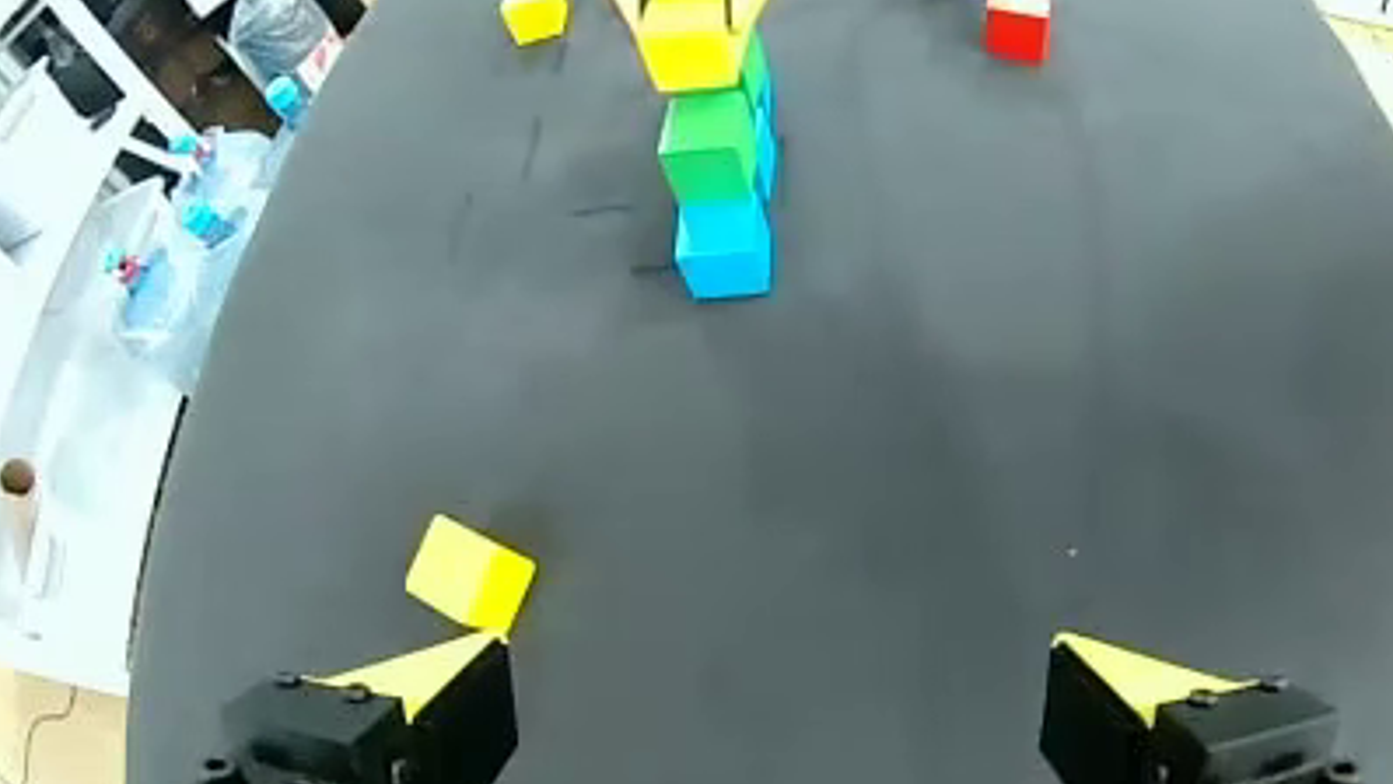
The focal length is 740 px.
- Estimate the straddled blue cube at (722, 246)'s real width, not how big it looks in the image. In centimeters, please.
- About 3.5 cm, judging by the image.
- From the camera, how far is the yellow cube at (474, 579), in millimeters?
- Somewhere near 224 mm.
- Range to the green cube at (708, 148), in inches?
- 9.8 in from the camera.
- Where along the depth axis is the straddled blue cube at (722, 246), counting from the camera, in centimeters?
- About 26.7 cm from the camera.
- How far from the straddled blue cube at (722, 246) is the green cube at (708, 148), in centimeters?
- Looks like 3.7 cm.
